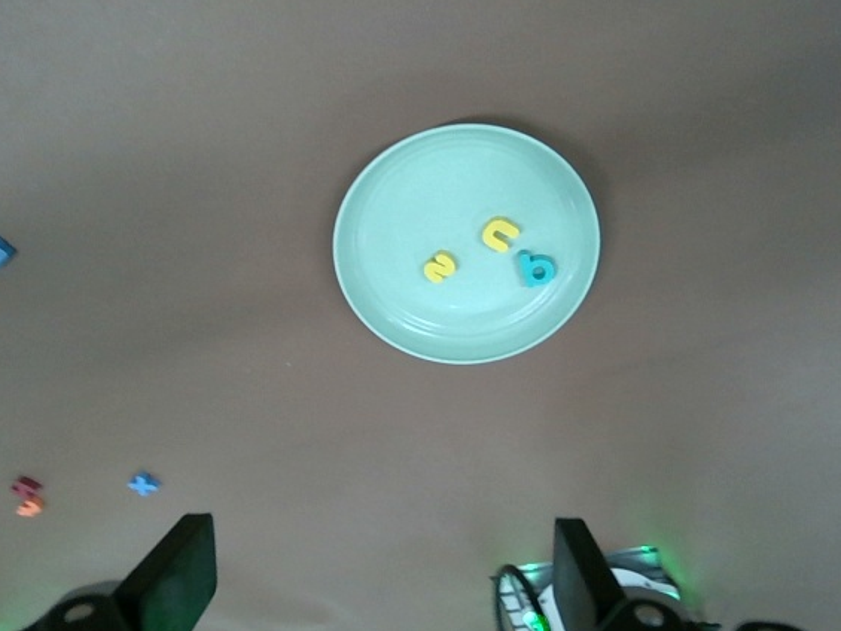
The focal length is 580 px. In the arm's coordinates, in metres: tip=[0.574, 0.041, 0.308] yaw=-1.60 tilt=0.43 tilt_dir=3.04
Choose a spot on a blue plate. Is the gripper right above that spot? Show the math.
Blue plate: pixel (426, 198)
Where the gripper would land: (421, 186)
Gap right in the picture: about 0.003 m
Gap up in the picture: about -0.010 m
Picture right, in the arm's axes = (cos(yaw), sin(yaw)) = (cos(-1.60), sin(-1.60)) = (-0.029, -1.000)
Picture up, in the arm's axes = (-sin(yaw), cos(yaw)) = (1.000, -0.029)
Move = gap right * picture right + gap up * picture up = 0.003 * (-0.029, -1.000) + (-0.010) * (1.000, -0.029) = (-0.010, -0.003) m
Target = tip + move = (0.574, 0.041) + (-0.010, -0.003) = (0.564, 0.038) m
Distance to move = sqrt((-0.010)^2 + (-0.003)^2) = 0.010 m
Lined up (within 0.02 m)? 0.010 < 0.02, so yes
